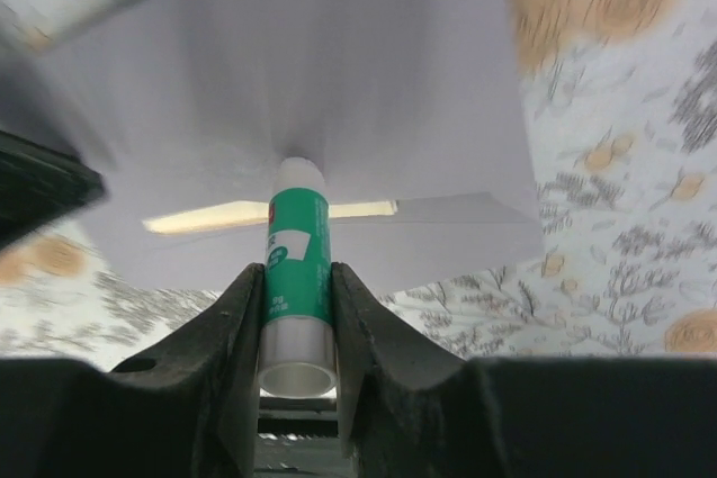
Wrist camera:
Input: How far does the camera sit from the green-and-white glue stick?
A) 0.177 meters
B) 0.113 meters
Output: B) 0.113 meters
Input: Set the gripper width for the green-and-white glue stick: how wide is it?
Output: 0.017 meters.
